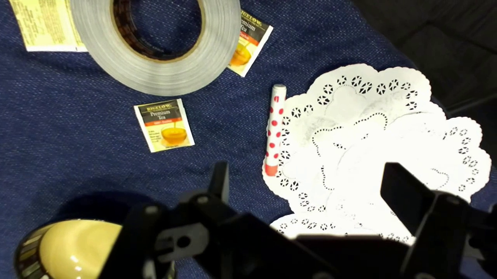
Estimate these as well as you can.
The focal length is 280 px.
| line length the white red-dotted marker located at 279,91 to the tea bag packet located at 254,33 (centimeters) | 6.9 |
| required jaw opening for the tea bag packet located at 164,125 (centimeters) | 5.5 |
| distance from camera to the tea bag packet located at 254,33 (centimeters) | 30.2 |
